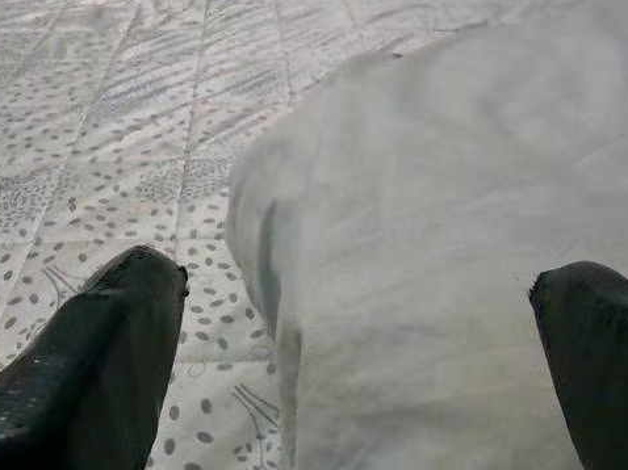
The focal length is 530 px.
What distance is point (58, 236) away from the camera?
374 millimetres

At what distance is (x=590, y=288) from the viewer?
0.084 m

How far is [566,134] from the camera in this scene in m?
0.193

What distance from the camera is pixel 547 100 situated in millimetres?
212

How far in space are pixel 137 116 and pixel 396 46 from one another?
0.317 metres

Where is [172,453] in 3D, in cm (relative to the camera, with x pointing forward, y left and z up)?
(26.0, 6.9, -10.8)

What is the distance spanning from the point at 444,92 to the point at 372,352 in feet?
0.456

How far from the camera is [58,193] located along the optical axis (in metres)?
0.412

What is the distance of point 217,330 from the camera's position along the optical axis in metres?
0.316

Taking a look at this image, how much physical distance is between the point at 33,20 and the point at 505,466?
30.39 inches

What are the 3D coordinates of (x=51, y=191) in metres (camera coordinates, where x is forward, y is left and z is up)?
(0.413, 0.201, 0.033)

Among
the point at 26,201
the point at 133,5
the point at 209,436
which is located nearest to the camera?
the point at 209,436

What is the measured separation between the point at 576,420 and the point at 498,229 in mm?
85

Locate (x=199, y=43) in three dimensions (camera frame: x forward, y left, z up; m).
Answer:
(0.634, 0.134, 0.223)

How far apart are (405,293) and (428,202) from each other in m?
0.041

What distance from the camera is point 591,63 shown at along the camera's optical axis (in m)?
0.224

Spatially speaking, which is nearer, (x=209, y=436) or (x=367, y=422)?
(x=367, y=422)

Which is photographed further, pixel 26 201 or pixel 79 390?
pixel 26 201

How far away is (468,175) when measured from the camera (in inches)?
7.41

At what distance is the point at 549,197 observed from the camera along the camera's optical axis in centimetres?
17.1

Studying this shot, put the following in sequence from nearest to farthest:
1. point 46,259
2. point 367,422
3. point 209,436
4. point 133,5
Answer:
point 367,422 < point 209,436 < point 46,259 < point 133,5

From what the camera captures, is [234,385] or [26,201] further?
[26,201]
